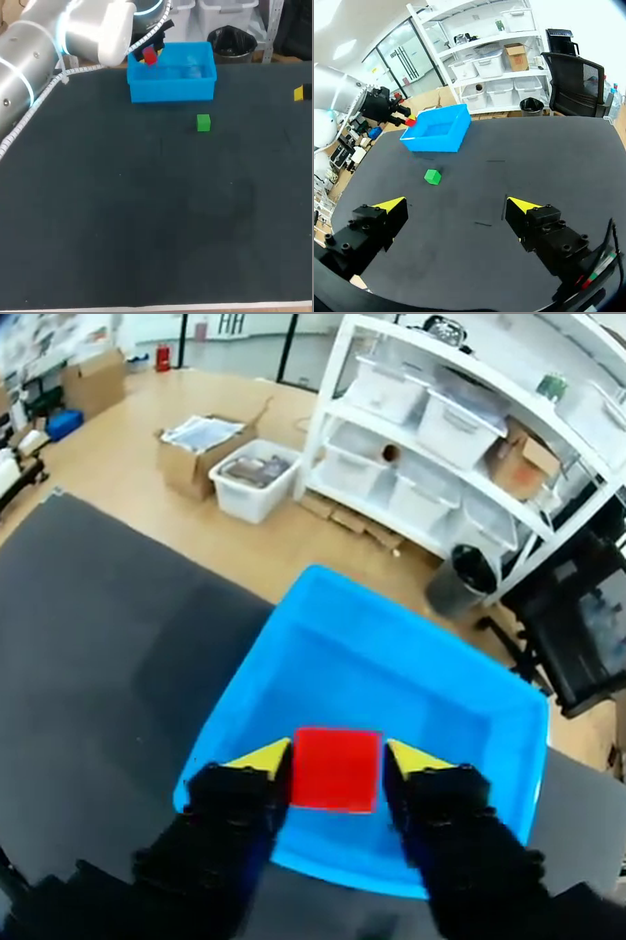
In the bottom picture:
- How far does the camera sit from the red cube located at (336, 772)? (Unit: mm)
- 106 mm
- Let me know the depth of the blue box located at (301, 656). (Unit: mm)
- 230 mm
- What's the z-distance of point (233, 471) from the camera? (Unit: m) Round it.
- 1.18 m
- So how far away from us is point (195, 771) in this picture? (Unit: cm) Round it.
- 12 cm
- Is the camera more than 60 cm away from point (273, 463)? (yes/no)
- yes
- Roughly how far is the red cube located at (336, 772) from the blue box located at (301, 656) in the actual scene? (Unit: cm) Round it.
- 13 cm
